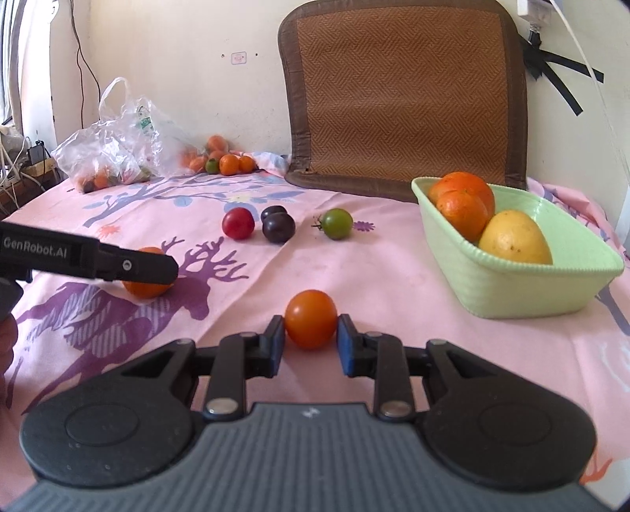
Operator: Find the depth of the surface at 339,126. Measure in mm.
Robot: 446
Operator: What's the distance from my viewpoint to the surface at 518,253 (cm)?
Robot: 15.0
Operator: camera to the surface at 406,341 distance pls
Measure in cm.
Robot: 16.1
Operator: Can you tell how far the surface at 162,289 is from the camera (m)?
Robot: 0.194
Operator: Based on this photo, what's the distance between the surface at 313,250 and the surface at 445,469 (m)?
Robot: 0.219
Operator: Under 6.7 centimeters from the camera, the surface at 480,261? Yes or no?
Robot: No.
